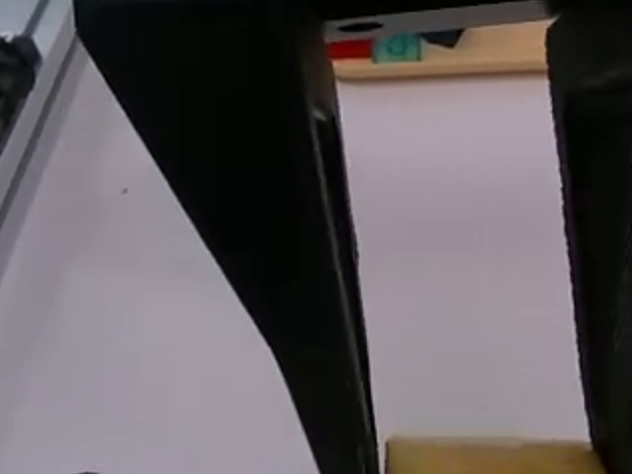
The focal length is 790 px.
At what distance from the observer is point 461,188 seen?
437 millimetres

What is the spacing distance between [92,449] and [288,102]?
319mm

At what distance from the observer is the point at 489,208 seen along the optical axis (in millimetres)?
425

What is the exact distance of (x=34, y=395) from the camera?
386mm

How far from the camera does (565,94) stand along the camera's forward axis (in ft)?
0.394

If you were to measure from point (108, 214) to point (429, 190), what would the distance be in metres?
0.183

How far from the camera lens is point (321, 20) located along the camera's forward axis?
0.398 feet

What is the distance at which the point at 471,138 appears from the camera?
462mm

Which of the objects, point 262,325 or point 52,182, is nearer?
point 262,325

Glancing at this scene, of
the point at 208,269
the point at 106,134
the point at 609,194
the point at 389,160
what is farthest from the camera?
the point at 106,134

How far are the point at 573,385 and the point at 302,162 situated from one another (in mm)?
303

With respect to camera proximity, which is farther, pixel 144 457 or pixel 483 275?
pixel 483 275

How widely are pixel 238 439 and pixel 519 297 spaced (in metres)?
0.151

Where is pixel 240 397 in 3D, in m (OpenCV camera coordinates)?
(-0.034, 0.075, 0.370)

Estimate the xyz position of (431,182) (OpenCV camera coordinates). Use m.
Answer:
(0.066, -0.031, 0.443)

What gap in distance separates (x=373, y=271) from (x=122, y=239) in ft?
0.464

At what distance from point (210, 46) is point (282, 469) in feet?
0.960

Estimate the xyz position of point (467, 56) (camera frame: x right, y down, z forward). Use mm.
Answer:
(99, -117, 500)

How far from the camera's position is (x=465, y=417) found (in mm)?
348

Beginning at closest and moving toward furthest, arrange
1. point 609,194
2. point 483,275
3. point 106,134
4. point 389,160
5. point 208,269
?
1. point 609,194
2. point 483,275
3. point 208,269
4. point 389,160
5. point 106,134

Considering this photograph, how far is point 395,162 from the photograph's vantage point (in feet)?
1.498

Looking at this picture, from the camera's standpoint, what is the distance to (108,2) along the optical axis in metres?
0.077

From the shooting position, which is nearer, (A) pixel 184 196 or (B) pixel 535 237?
(A) pixel 184 196
